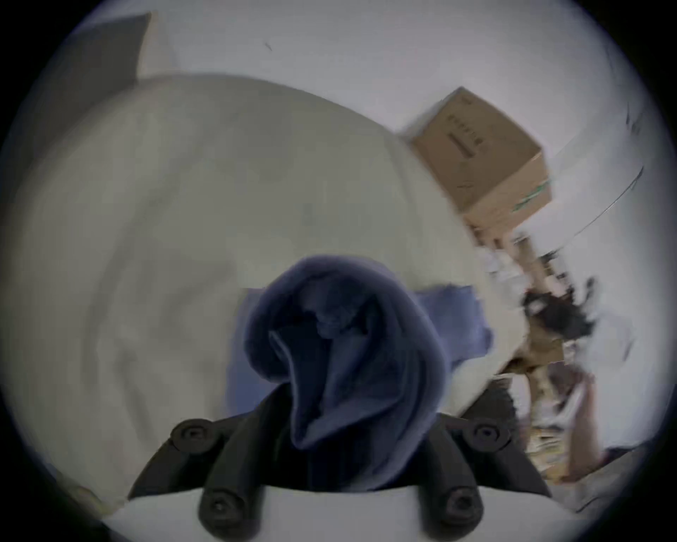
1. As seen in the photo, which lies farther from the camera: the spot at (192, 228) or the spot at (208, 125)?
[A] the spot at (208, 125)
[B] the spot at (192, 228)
[A]
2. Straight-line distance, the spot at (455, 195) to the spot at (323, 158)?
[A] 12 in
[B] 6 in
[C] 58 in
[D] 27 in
[D]
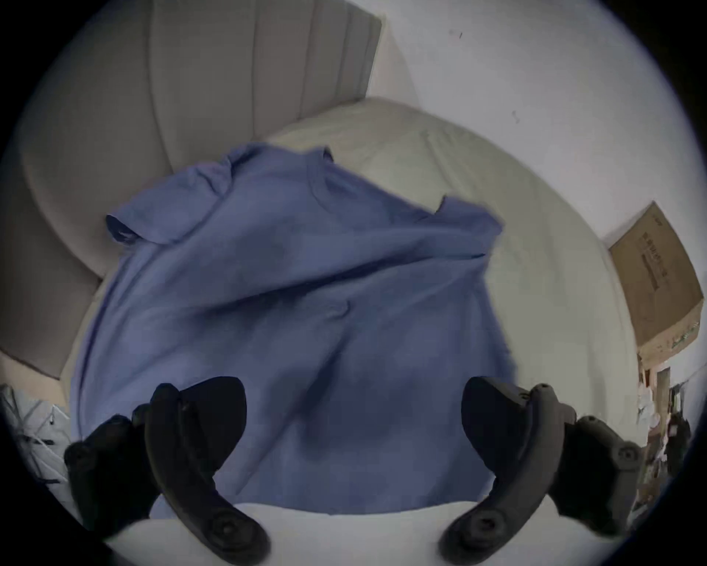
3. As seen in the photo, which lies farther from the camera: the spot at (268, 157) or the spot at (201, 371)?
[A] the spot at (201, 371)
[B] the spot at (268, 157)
[B]
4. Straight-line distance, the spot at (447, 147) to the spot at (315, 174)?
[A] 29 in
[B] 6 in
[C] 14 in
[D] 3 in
[C]
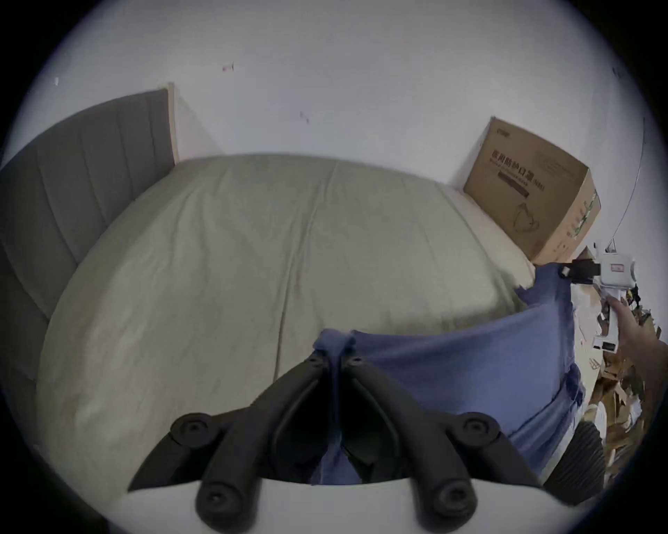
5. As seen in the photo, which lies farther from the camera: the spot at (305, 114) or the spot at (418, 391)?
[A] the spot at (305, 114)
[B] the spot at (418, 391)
[A]
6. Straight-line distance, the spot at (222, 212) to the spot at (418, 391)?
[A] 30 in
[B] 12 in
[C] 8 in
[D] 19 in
[D]
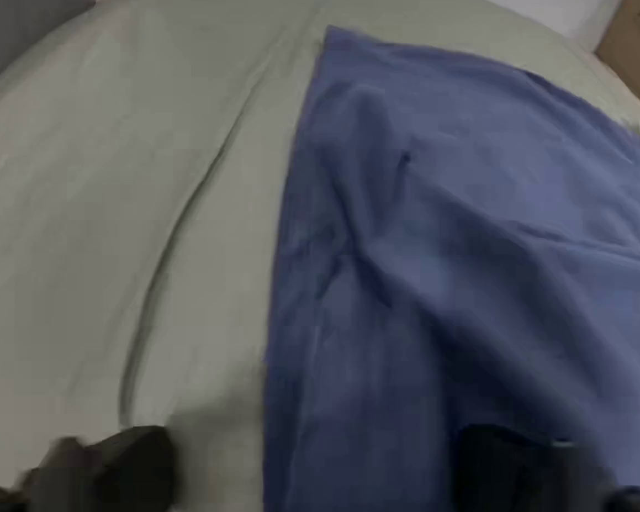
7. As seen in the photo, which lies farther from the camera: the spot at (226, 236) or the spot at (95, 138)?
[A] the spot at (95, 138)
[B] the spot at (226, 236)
[A]
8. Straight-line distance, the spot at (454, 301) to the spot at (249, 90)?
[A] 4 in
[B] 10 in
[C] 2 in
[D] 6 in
[D]
